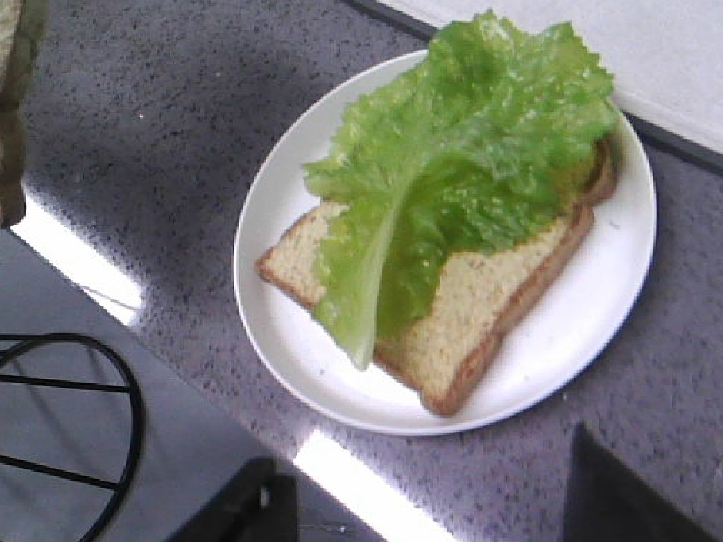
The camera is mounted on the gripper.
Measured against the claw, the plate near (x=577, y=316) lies right.
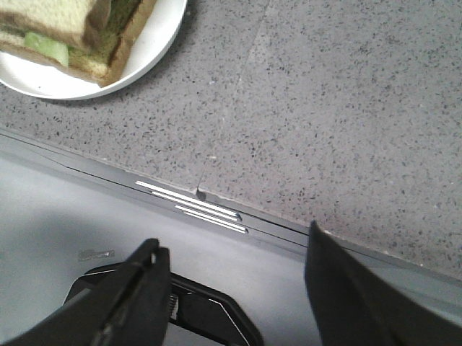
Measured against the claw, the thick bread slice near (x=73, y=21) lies left.
